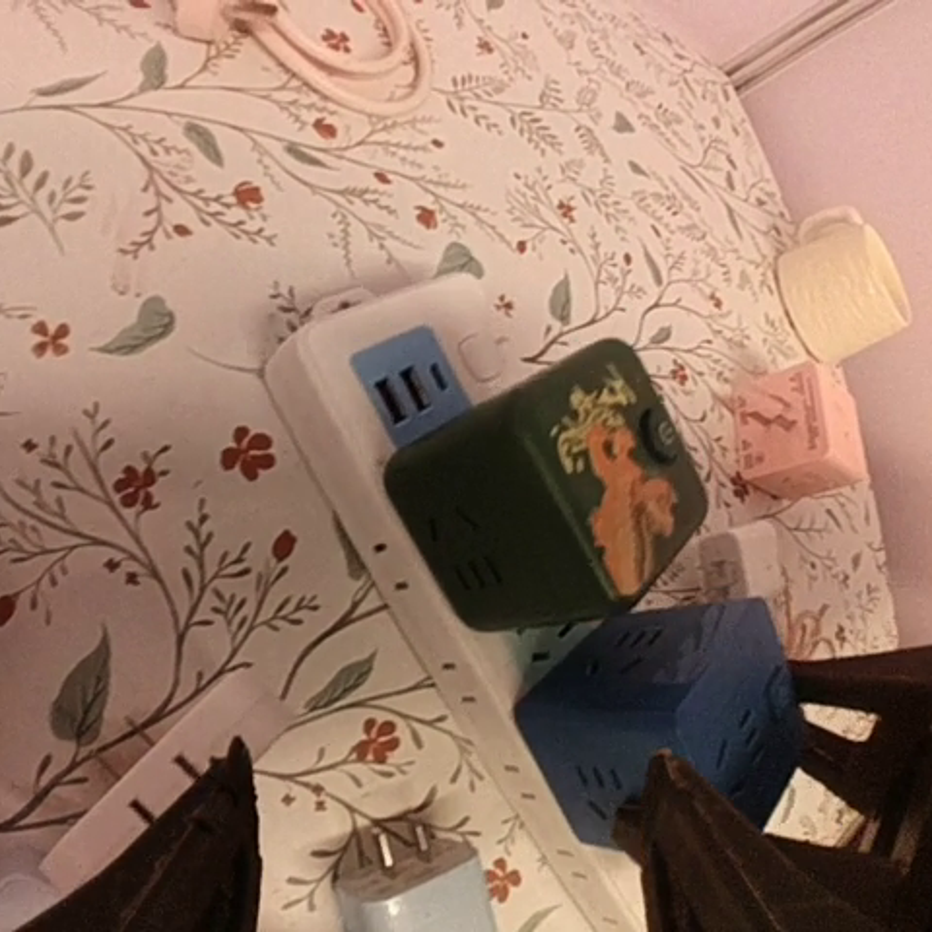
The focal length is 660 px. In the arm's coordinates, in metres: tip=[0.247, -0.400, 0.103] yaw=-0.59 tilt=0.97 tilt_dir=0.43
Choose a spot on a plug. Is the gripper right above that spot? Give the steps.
Plug: pixel (426, 888)
Going straight down, the gripper lands at: (241, 737)
Offset right in the picture: about 0.043 m
Offset up in the picture: about -0.043 m
Picture right, in the arm's axes = (cos(yaw), sin(yaw)) = (cos(-0.59), sin(-0.59)) = (0.831, -0.556)
Picture up, in the arm's axes = (-sin(yaw), cos(yaw)) = (0.556, 0.831)
Move = offset right * picture right + offset up * picture up = 0.043 * (0.831, -0.556) + (-0.043) * (0.556, 0.831) = (0.012, -0.060) m
Target = tip + move = (0.247, -0.400) + (0.012, -0.060) = (0.259, -0.460) m
Length of the move = sqrt(0.012^2 + (-0.060)^2) = 0.061 m
Lined up (within 0.02 m)? 0.061 >= 0.02, so no
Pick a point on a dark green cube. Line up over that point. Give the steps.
Dark green cube: pixel (546, 505)
Going straight down, the gripper lands at: (241, 737)
Offset right in the picture: about 0.033 m
Offset up in the picture: about 0.053 m
Picture right, in the arm's axes = (cos(yaw), sin(yaw)) = (cos(-0.59), sin(-0.59)) = (0.831, -0.556)
Picture up, in the arm's axes = (-sin(yaw), cos(yaw)) = (0.556, 0.831)
Move = offset right * picture right + offset up * picture up = 0.033 * (0.831, -0.556) + 0.053 * (0.556, 0.831) = (0.057, 0.026) m
Target = tip + move = (0.247, -0.400) + (0.057, 0.026) = (0.304, -0.374) m
Length of the move = sqrt(0.057^2 + 0.026^2) = 0.063 m
Already lined up (within 0.02 m)? 0.063 >= 0.02, so no
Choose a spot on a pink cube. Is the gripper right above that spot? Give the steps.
Pink cube: pixel (797, 426)
Going straight down, the gripper lands at: (241, 737)
Offset right in the picture: about 0.270 m
Offset up in the picture: about 0.141 m
Picture right, in the arm's axes = (cos(yaw), sin(yaw)) = (cos(-0.59), sin(-0.59)) = (0.831, -0.556)
Picture up, in the arm's axes = (-sin(yaw), cos(yaw)) = (0.556, 0.831)
Move = offset right * picture right + offset up * picture up = 0.270 * (0.831, -0.556) + 0.141 * (0.556, 0.831) = (0.303, -0.033) m
Target = tip + move = (0.247, -0.400) + (0.303, -0.033) = (0.550, -0.433) m
Length of the move = sqrt(0.303^2 + (-0.033)^2) = 0.305 m
Lined up (within 0.02 m)? 0.305 >= 0.02, so no
